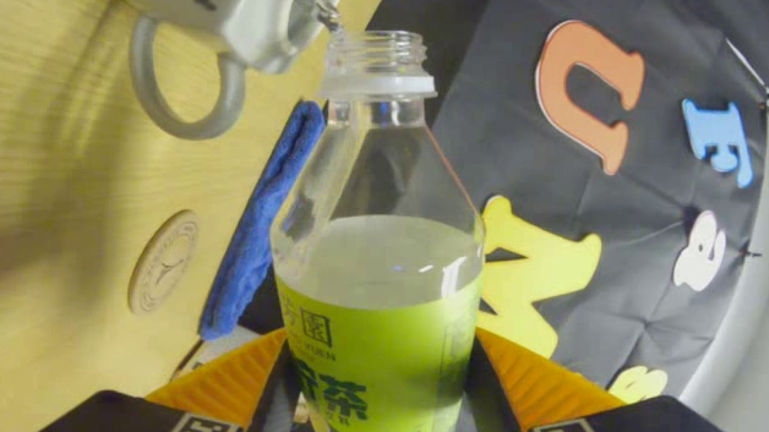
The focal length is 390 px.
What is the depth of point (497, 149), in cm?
71.5
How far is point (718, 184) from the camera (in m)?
0.869
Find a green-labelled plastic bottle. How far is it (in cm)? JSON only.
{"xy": [377, 230], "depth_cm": 9.4}
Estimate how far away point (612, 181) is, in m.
0.773
